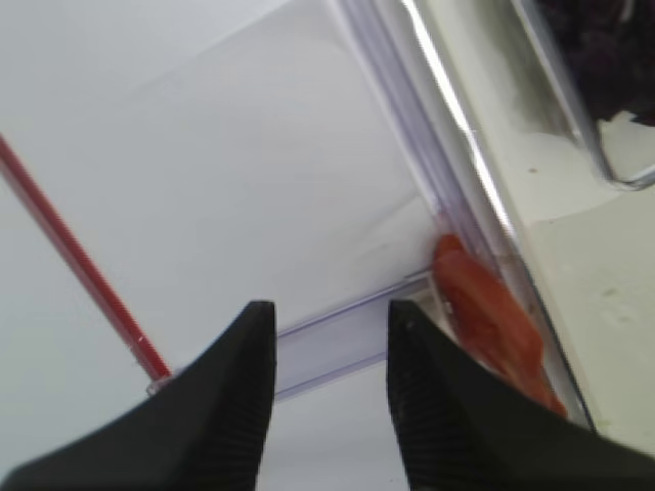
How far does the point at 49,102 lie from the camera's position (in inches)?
8.36

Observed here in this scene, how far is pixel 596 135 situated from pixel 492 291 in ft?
0.20

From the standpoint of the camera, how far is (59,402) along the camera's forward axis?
10.53 inches

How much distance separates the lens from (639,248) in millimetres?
218

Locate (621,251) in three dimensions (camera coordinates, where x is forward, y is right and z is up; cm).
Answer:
(21.9, 12.7, -1.3)

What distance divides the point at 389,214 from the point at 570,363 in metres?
0.11

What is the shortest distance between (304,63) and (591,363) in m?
0.19

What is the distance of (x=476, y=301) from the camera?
7.17 inches

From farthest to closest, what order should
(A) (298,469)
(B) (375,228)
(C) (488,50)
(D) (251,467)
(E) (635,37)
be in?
(A) (298,469) > (B) (375,228) > (C) (488,50) > (E) (635,37) > (D) (251,467)

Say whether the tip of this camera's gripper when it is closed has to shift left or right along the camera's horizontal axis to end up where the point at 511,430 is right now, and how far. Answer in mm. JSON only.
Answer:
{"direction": "right", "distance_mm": 23}

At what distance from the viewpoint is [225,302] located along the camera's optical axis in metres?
0.24

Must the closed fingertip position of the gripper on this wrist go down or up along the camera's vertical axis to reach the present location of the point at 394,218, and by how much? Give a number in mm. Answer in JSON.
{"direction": "up", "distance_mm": 29}

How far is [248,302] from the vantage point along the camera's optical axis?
24.0 centimetres

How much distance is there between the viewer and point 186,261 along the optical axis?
0.23 m

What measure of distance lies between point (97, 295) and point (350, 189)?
133mm

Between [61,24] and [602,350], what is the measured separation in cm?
27.4

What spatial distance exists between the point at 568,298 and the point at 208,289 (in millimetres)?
166

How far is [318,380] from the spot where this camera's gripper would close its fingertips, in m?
0.14

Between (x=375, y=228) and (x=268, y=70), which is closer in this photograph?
(x=268, y=70)

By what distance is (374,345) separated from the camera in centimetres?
24.4

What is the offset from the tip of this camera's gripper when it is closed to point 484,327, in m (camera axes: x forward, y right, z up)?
(0.066, 0.057, -0.012)

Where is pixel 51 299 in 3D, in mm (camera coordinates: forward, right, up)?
(246, -135, -38)

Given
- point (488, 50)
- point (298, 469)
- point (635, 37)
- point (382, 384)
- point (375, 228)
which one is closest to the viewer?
point (635, 37)

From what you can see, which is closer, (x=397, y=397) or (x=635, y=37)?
(x=397, y=397)

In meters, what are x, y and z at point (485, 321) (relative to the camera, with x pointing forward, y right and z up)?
(0.181, 0.056, -0.036)

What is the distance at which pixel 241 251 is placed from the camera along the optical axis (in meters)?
0.23
